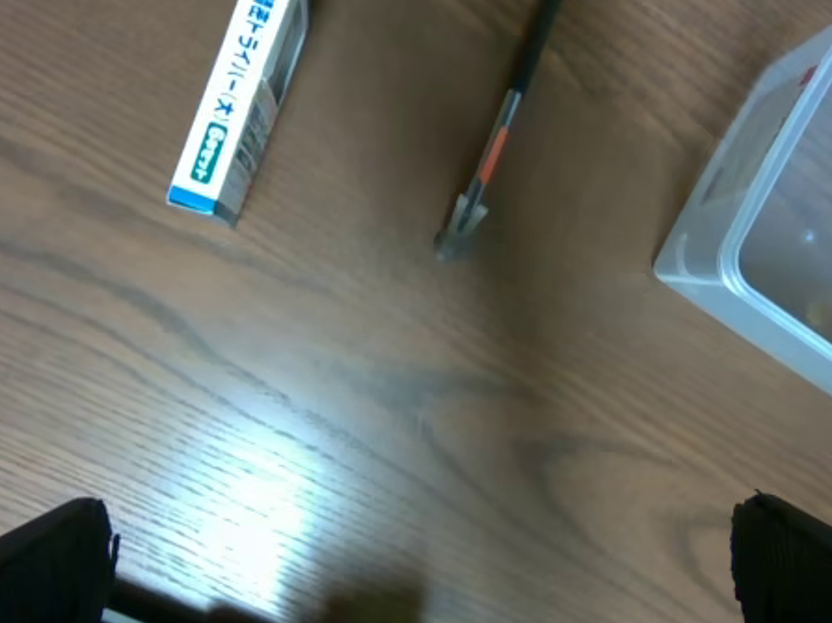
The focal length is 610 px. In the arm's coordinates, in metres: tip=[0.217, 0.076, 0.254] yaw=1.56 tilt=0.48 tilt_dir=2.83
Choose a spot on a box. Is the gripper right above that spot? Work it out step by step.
Box: pixel (270, 19)
Where the gripper would land: (367, 366)
Error right in the image ≈ -0.049 m
Error up in the image ≈ 0.165 m
Image right, in the arm's axes = (cos(yaw), sin(yaw)) = (cos(1.56), sin(1.56)) = (0.011, 1.000)
Image up, in the arm's axes = (-sin(yaw), cos(yaw)) = (-1.000, 0.011)
Move = error right × image right + error up × image up = -0.049 × (0.011, 1.000) + 0.165 × (-1.000, 0.011) = (-0.166, -0.047) m
Target = tip + move = (0.217, 0.076) + (-0.166, -0.047) = (0.051, 0.029) m
Length of the move = √((-0.166)² + (-0.047)²) = 0.173 m
Lined up (within 0.02 m)? 0.173 ≥ 0.02, so no
